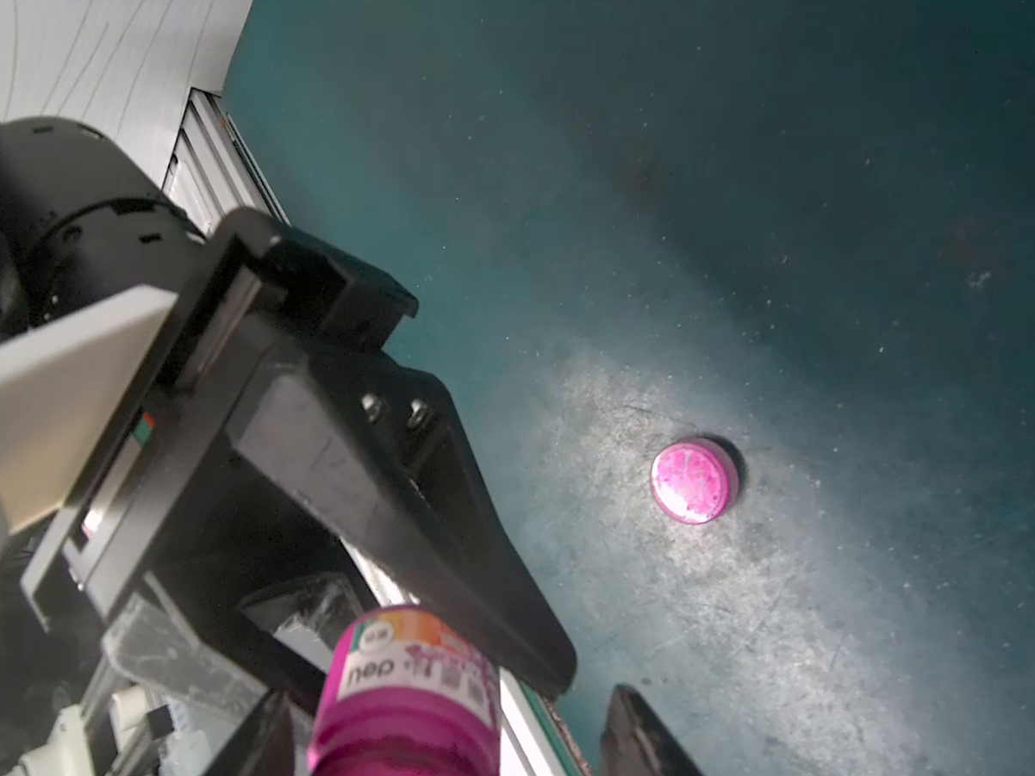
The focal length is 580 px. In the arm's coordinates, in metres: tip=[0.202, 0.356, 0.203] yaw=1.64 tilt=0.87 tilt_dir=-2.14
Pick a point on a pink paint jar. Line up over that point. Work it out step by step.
Pink paint jar: pixel (405, 740)
Spot straight below the gripper: (439, 723)
Error right in the image ≈ -0.001 m
Error up in the image ≈ 0.000 m
Image right, in the arm's axes = (cos(yaw), sin(yaw)) = (cos(1.64), sin(1.64)) = (-0.069, 0.998)
Image up, in the arm's axes = (-sin(yaw), cos(yaw)) = (-0.998, -0.069)
Move = error right × image right + error up × image up = -0.001 × (-0.069, 0.998) + 0.000 × (-0.998, -0.069) = (0.000, -0.001) m
New position = tip + move = (0.202, 0.356) + (0.000, -0.001) = (0.202, 0.355) m
Length of the move = √(0.000² + (-0.001)²) = 0.001 m
Lined up to begin with (within 0.02 m)? 0.001 < 0.02, so yes
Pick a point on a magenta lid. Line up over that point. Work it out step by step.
Magenta lid: pixel (692, 471)
Spot straight below the gripper: (439, 723)
Error right in the image ≈ -0.029 m, ignoring height (the point only appears right of the landing spot because of the viewpoint)
Error up in the image ≈ 0.022 m
Image right, in the arm's axes = (cos(yaw), sin(yaw)) = (cos(1.64), sin(1.64)) = (-0.069, 0.998)
Image up, in the arm's axes = (-sin(yaw), cos(yaw)) = (-0.998, -0.069)
Move = error right × image right + error up × image up = -0.029 × (-0.069, 0.998) + 0.022 × (-0.998, -0.069) = (-0.020, -0.030) m
New position = tip + move = (0.202, 0.356) + (-0.020, -0.030) = (0.182, 0.326) m
Length of the move = √((-0.020)² + (-0.030)²) = 0.036 m
Lined up to begin with (within 0.02 m)? 0.036 ≥ 0.02, so no
